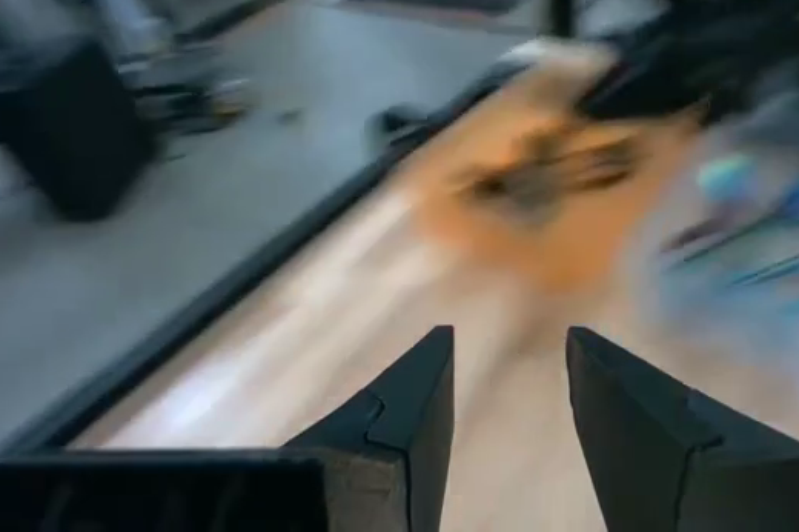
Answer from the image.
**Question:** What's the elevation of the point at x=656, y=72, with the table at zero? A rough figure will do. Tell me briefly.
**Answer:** Relative to the table, the height of the point at x=656, y=72 is 15 centimetres.

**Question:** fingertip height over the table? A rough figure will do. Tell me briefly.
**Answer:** The tool tip's height over the table is 22 centimetres.

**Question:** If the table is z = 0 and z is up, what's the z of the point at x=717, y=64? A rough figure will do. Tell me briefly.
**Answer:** Relative to the table, the height of the point at x=717, y=64 is 16 centimetres.

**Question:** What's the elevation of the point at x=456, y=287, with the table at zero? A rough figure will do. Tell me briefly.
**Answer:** Relative to the table, the height of the point at x=456, y=287 is 0 centimetres.

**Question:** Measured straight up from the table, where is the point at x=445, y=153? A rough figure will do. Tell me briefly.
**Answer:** Measured up from the table, the point at x=445, y=153 is at 4 centimetres.

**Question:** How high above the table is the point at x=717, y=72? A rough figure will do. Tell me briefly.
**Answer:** Relative to the table, the height of the point at x=717, y=72 is 15 centimetres.

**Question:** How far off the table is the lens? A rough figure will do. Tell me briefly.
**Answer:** The camera is 31 centimetres above the table.

